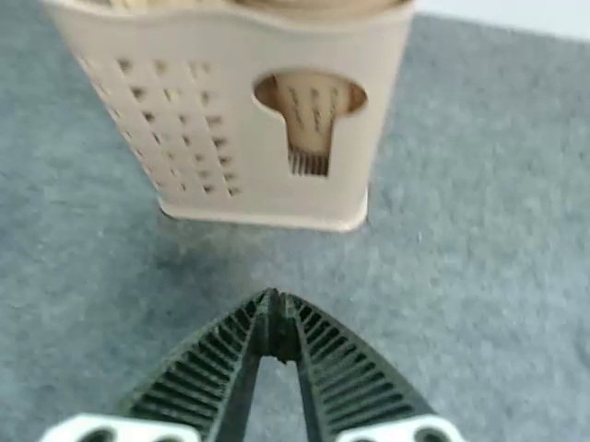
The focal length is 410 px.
Which is closer to the camera if you compare the spot at <541, 139> and the spot at <380, 234>?
A: the spot at <380, 234> B: the spot at <541, 139>
A

Which is closer to the camera if you compare the spot at <575, 226> and the spot at <418, 330>?
A: the spot at <575, 226> B: the spot at <418, 330>
B

Which is closer to the camera if you compare the spot at <189, 72> and the spot at <447, 293>?
A: the spot at <447, 293> B: the spot at <189, 72>
B

What's the straight distance from the spot at <447, 293> over to the spot at <43, 194>?
A: 0.13 metres B: 0.28 metres
B

So how far away from us is the spot at <43, 194> in this picture?
A: 0.29 metres B: 0.63 metres
A

Estimate how far the spot at <380, 234> lies from the spot at <418, 330> in the physical scene.
A: 0.10 metres B: 0.07 metres C: 0.04 metres D: 0.03 metres
B

